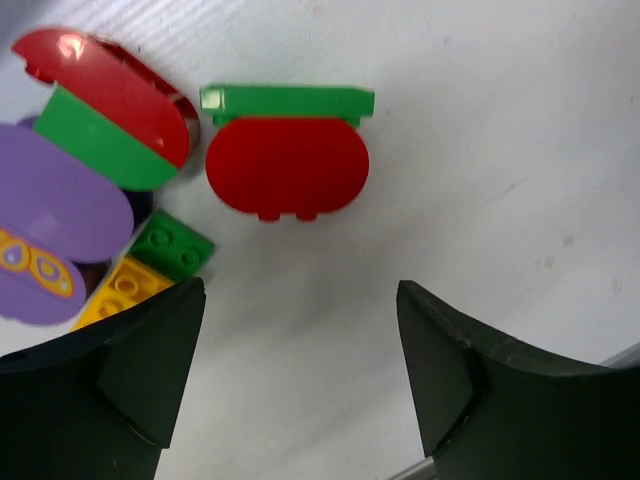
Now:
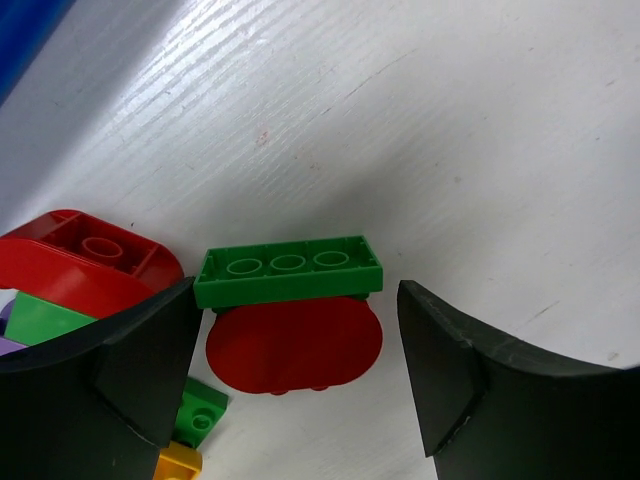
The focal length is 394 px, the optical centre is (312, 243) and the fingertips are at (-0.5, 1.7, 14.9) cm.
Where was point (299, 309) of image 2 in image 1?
[296, 127]
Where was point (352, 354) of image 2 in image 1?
[339, 182]
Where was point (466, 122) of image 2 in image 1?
out of view
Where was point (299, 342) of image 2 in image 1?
[292, 163]
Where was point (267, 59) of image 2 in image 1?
out of view
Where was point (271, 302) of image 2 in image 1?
[271, 117]
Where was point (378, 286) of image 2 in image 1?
[369, 111]
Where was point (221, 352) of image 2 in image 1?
[219, 165]
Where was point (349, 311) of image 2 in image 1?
[341, 137]
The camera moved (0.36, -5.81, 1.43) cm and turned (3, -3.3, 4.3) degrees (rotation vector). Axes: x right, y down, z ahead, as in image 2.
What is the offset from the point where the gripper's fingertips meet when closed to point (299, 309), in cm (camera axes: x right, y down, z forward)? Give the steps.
Same point in image 1: (296, 127)
Lens distortion: small
Without the rotation = (296, 127) rotated by (-3, 3.3, -4.3) degrees = (311, 150)
Shift in y = 150 - 309 = -159 px
Pixels from centre = 150 - 243 = -93 px
Depth = (focal length · move down - pixels from centre · move ahead) / shift = (394 · (-5.81) - (-93) · 1.43) / (-159) = (-2289.14 - (-132.99)) / (-159) = -2156.15 / (-159) = 13.6 cm
Right of the camera = (x - centre x) · depth / focal length = (299 - 312) · 13.6 / 394 = -0.4 cm
Down from the camera = (y - centre y) · depth / focal length = (309 - 243) · 13.6 / 394 = 2.3 cm
From the fingertips = (right, down, depth) - fingertips = (-0.4, 2.3, 13.6) - (-0.5, 1.7, 14.9) = (0.1, 0.6, -1.3) cm
Between the fingers? yes
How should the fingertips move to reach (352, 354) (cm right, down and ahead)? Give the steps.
Same point in image 1: (339, 182)
Lens distortion: small
Without the rotation = (339, 182) rotated by (-3, 3.3, -4.3) degrees = (358, 200)
Shift in y = 200 - 354 = -154 px
Pixels from centre = 200 - 243 = -43 px
Depth = (focal length · move down - pixels from centre · move ahead) / shift = (394 · (-5.81) - (-43) · 1.43) / (-154) = (-2289.14 - (-61.49)) / (-154) = -2227.65 / (-154) = 14.5 cm
Right of the camera = (x - centre x) · depth / focal length = (352 - 312) · 14.5 / 394 = 1.5 cm
Down from the camera = (y - centre y) · depth / focal length = (354 - 243) · 14.5 / 394 = 4.1 cm
From the fingertips = (right, down, depth) - fingertips = (1.5, 4.1, 14.5) - (-0.5, 1.7, 14.9) = (2.0, 2.4, -0.4) cm
Between the fingers? maybe
